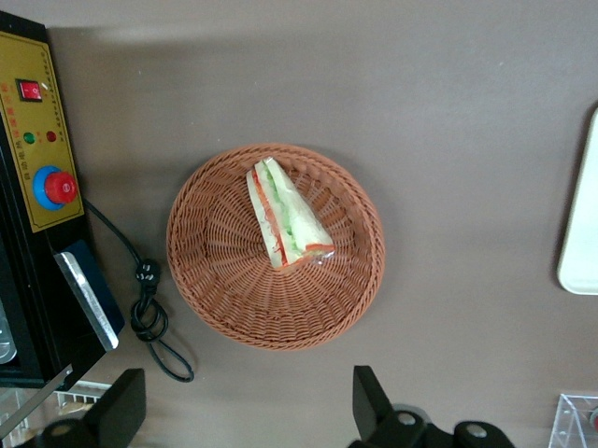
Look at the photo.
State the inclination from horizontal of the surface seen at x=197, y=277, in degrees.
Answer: 63°.
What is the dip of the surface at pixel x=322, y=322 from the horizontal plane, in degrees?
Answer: 58°.
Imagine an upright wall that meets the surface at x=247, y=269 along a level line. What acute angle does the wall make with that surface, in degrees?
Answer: 88°.
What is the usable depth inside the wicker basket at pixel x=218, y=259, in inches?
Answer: 2 inches.
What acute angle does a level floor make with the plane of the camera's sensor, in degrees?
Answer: 17°.
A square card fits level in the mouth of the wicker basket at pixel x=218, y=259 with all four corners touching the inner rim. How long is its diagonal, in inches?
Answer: 11 inches.
